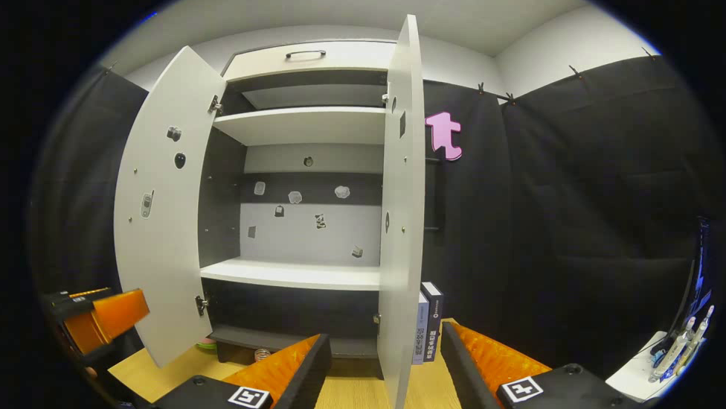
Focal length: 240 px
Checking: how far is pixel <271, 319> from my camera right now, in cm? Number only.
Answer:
60.5
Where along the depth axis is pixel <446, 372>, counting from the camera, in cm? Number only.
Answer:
47.7
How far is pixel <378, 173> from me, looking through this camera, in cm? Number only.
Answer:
80.7
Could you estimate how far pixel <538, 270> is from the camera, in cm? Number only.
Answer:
77.4
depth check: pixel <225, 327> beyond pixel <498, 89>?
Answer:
no
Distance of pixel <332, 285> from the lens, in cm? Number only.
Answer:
44.9
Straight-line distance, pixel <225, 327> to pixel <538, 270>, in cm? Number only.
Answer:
120.2
